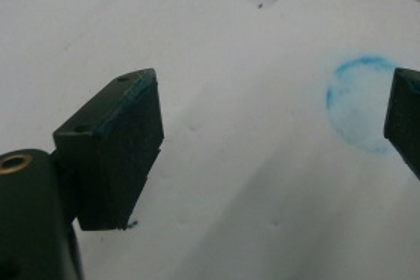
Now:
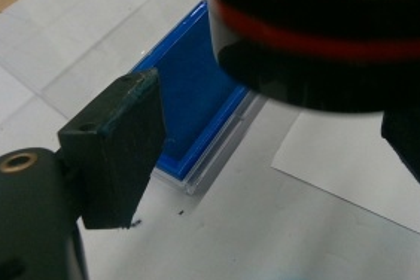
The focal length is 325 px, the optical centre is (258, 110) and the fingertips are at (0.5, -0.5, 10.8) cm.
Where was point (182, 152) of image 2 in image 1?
out of view
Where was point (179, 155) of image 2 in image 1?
out of view
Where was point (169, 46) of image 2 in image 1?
out of view
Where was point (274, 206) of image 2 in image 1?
[353, 4]
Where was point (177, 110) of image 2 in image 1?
out of view
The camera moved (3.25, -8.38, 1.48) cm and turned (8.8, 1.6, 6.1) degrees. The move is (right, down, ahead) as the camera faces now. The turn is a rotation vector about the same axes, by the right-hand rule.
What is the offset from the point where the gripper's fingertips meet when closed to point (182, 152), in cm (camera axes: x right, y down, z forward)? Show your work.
Match in image 1: out of view, so can't triangulate
Depth ≈ 17.7 cm
Right of the camera = (x − centre x) × depth / focal length = (182 − 258) × 17.7 / 325 = -4.1 cm
Down from the camera = (y − centre y) × depth / focal length = (152 − 110) × 17.7 / 325 = 2.3 cm
Offset = (right, down, depth) − fingertips = (-4.1, 2.3, 17.7) − (0.5, -0.5, 10.8) = (-4.6, 2.8, 6.9) cm
Would closing now pinch that exact spot? no
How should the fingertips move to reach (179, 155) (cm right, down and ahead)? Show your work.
Match in image 1: out of view, so can't triangulate
Depth ≈ 17.6 cm
Right of the camera = (x − centre x) × depth / focal length = (179 − 258) × 17.6 / 325 = -4.3 cm
Down from the camera = (y − centre y) × depth / focal length = (155 − 110) × 17.6 / 325 = 2.4 cm
Offset = (right, down, depth) − fingertips = (-4.3, 2.4, 17.6) − (0.5, -0.5, 10.8) = (-4.8, 2.9, 6.8) cm
Would closing now pinch that exact spot? no
